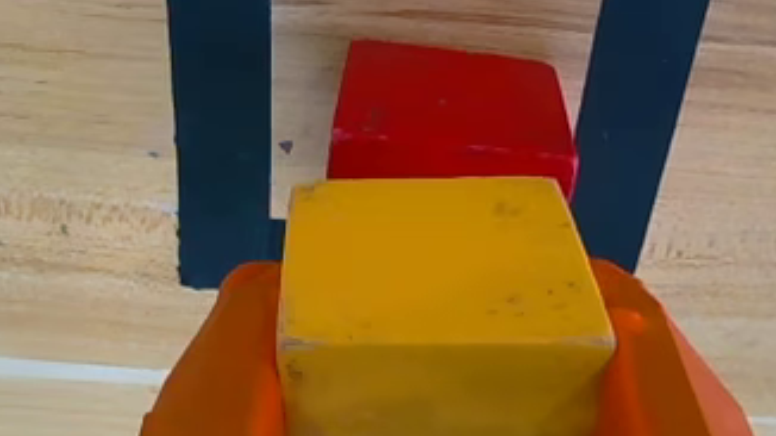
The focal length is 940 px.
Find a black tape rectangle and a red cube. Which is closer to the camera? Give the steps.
Black tape rectangle: at (220, 34), depth ≈ 18.1 cm
Red cube: at (451, 115), depth ≈ 15.6 cm
Depths: 15.6 < 18.1
Closer: red cube
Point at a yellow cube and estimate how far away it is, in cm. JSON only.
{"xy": [439, 329], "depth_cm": 11.9}
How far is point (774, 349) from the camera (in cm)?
21.9
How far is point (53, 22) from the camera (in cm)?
18.1
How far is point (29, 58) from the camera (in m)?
0.185
